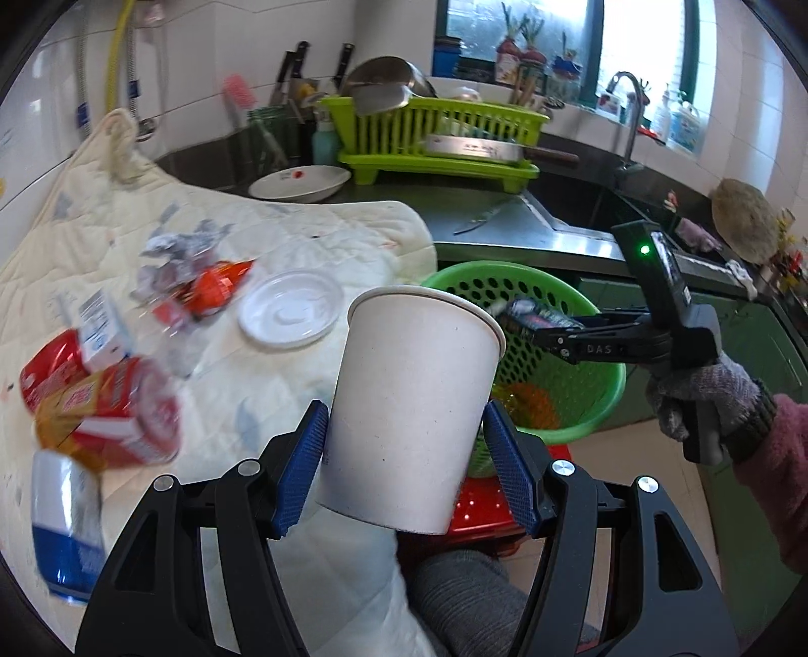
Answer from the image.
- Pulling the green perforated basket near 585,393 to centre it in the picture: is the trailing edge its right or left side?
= right
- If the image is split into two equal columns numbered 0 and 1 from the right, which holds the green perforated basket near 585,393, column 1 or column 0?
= column 0
